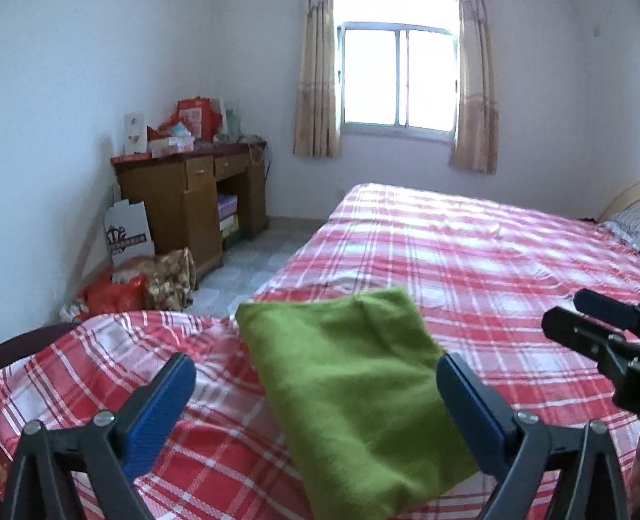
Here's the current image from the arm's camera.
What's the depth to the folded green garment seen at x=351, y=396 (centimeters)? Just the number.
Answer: 23.1
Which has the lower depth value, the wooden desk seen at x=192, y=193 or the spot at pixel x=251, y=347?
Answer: spot at pixel x=251, y=347
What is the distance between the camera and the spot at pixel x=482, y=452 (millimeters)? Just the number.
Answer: 66
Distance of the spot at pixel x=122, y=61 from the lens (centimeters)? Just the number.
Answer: 119.7
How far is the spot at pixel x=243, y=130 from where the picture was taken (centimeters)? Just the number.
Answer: 228.8
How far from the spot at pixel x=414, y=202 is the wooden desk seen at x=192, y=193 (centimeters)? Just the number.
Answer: 111.2
